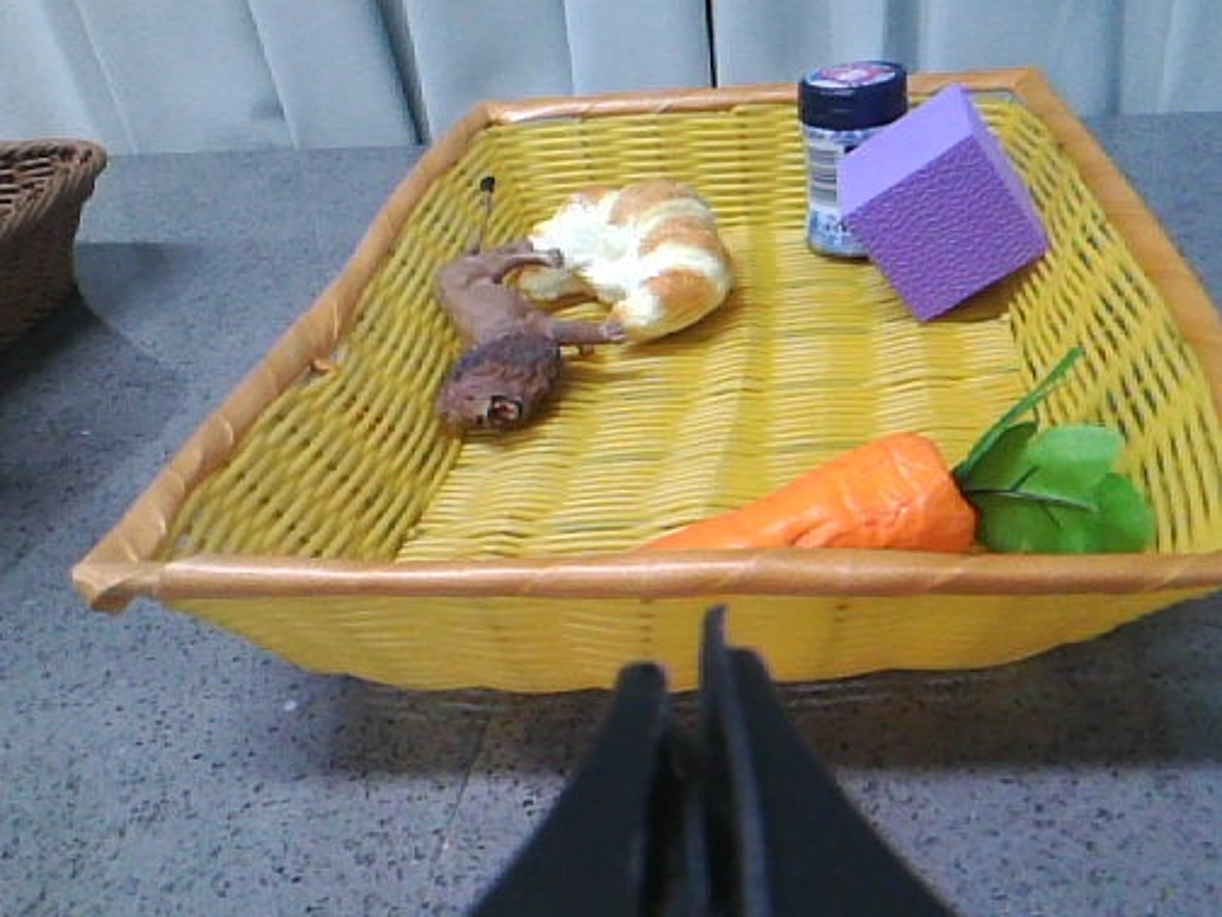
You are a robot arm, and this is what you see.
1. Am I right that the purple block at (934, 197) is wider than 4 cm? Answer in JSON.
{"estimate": true}
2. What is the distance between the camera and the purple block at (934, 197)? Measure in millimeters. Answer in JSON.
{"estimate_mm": 459}
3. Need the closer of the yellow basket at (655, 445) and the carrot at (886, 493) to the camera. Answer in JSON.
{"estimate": "carrot"}
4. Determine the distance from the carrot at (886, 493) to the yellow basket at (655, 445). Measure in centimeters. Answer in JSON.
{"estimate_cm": 13.1}
